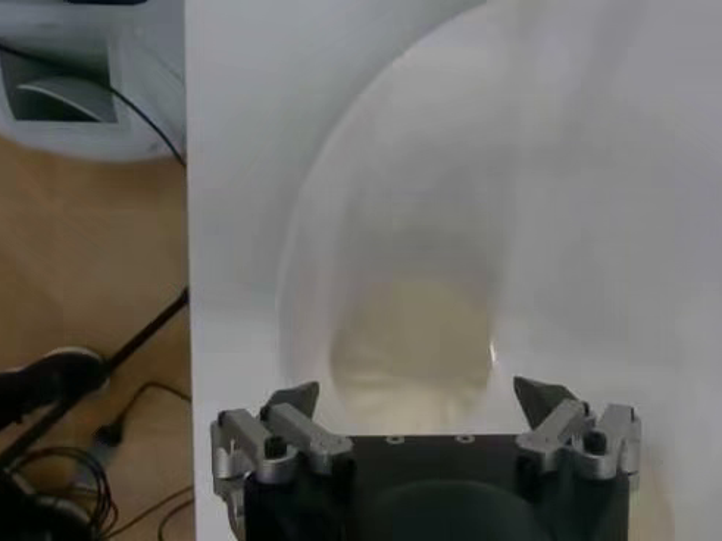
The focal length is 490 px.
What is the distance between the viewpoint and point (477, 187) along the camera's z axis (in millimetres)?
237

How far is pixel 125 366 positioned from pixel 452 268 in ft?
3.29

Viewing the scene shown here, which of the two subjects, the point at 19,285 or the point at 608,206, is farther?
the point at 19,285

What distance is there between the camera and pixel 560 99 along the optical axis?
22.3 centimetres

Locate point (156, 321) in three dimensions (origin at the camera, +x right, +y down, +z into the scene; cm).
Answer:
(-38.3, 9.6, 93.8)

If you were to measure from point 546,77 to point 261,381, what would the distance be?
0.695ft

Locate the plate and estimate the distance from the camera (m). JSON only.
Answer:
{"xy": [658, 221], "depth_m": 0.232}

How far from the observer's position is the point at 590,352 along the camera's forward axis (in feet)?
0.81

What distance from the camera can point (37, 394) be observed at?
1.02 meters

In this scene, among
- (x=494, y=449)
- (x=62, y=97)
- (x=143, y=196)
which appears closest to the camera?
(x=494, y=449)

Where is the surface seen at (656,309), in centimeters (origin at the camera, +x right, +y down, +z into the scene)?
(15.3, 2.0, 23.9)

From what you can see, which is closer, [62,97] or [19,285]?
[62,97]

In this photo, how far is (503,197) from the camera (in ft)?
0.78

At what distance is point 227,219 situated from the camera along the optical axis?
0.26 m

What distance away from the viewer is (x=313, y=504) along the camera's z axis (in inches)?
5.32

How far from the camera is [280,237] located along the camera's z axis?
0.26 metres

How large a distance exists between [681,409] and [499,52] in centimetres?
20.7

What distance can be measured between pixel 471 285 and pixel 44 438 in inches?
46.51

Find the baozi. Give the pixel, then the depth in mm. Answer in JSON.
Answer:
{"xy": [415, 353], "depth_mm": 254}
